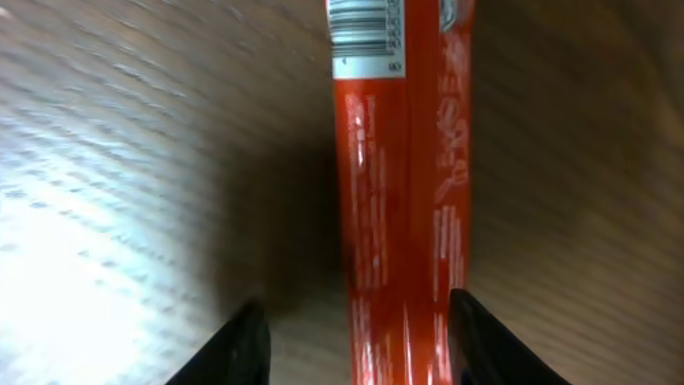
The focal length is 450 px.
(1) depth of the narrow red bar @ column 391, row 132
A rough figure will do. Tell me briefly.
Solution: Somewhere near 8 cm.
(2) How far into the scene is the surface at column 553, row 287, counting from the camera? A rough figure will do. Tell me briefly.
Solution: Close to 12 cm.
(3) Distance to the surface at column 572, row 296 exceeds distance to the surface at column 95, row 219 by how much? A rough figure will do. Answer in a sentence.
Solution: My estimate is 3 cm.
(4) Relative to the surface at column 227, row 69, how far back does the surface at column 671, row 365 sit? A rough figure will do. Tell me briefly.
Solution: 5 cm, approximately.
